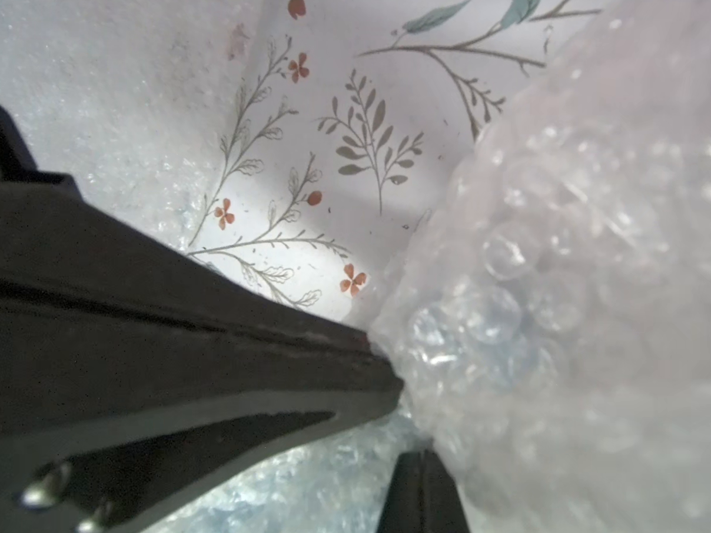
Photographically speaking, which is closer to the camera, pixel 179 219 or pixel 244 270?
pixel 244 270

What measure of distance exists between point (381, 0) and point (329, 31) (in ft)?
0.089

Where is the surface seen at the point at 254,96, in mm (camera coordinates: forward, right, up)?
(199, -46, 76)

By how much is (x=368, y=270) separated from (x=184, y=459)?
8.7 centimetres

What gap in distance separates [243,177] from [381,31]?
0.092m

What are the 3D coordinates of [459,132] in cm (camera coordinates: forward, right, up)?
(13.6, 3.8, 4.5)

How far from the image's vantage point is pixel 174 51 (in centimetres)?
23.5

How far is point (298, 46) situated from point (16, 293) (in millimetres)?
159

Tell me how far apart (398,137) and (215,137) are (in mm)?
100

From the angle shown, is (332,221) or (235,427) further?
(332,221)

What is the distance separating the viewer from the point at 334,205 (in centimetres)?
16.9

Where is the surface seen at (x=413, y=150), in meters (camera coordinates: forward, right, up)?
(0.147, 0.023, 0.041)

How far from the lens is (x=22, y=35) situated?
353 mm

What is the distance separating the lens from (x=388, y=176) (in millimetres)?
154

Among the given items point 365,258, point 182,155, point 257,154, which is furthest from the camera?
point 182,155

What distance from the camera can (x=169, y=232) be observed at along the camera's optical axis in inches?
9.34

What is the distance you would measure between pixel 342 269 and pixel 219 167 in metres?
0.091

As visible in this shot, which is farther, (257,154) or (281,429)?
(257,154)

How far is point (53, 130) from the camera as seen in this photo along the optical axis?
31.9cm

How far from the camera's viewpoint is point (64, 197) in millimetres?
66

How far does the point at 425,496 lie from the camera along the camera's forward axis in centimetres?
7.8

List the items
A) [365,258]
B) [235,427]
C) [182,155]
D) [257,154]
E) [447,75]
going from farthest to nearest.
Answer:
1. [182,155]
2. [257,154]
3. [365,258]
4. [447,75]
5. [235,427]

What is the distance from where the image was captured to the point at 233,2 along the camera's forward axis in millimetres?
205
